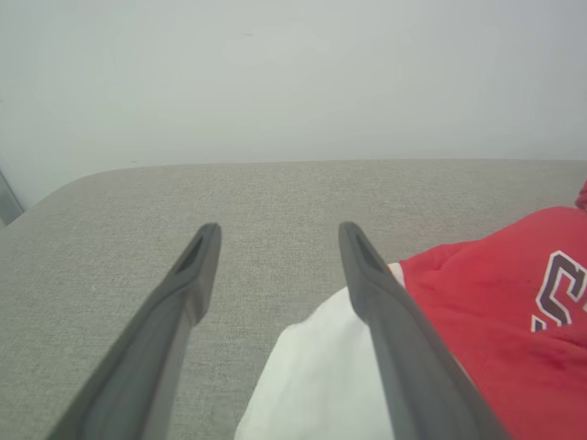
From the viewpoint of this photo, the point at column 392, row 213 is 31.1cm away.
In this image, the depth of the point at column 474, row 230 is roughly 28.4cm.
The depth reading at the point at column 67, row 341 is 20.9cm.
